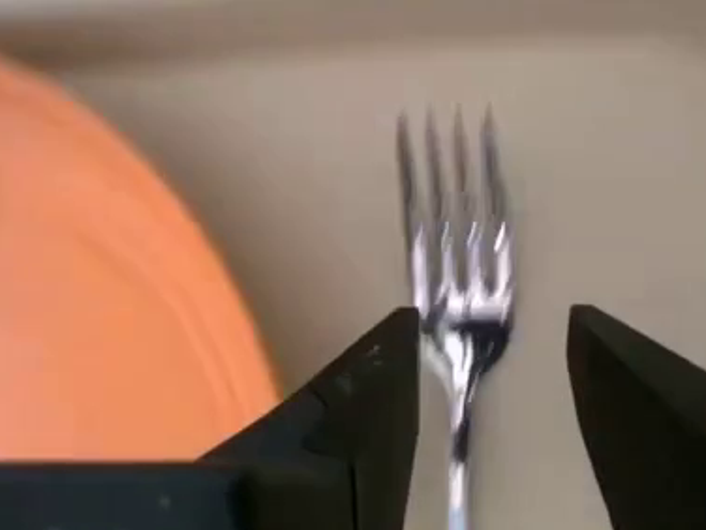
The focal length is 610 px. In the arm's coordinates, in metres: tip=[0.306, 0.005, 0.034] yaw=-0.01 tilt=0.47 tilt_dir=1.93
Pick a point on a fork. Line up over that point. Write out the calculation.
Fork: pixel (457, 239)
Going straight down, the gripper lands at: (511, 326)
Error right in the image ≈ -0.014 m
Error up in the image ≈ 0.022 m
Image right, in the arm's axes = (cos(yaw), sin(yaw)) = (cos(-0.01), sin(-0.01)) = (1.000, -0.010)
Image up, in the arm's axes = (-sin(yaw), cos(yaw)) = (0.010, 1.000)
Move = error right × image right + error up × image up = -0.014 × (1.000, -0.010) + 0.022 × (0.010, 1.000) = (-0.014, 0.022) m
Goal = tip + move = (0.306, 0.005) + (-0.014, 0.022) = (0.292, 0.027) m
Length of the move = √((-0.014)² + 0.022²) = 0.026 m
Lined up already (within 0.02 m)? 0.026 ≥ 0.02, so no
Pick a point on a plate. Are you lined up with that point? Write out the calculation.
Plate: pixel (2, 267)
Going straight down, the gripper lands at: (511, 326)
Error right in the image ≈ -0.150 m
Error up in the image ≈ 0.015 m
Image right, in the arm's axes = (cos(yaw), sin(yaw)) = (cos(-0.01), sin(-0.01)) = (1.000, -0.010)
Image up, in the arm's axes = (-sin(yaw), cos(yaw)) = (0.010, 1.000)
Move = error right × image right + error up × image up = -0.150 × (1.000, -0.010) + 0.015 × (0.010, 1.000) = (-0.150, 0.017) m
Goal = tip + move = (0.306, 0.005) + (-0.150, 0.017) = (0.156, 0.022) m
Length of the move = √((-0.150)² + 0.017²) = 0.151 m
Lined up (within 0.02 m)? 0.151 ≥ 0.02, so no
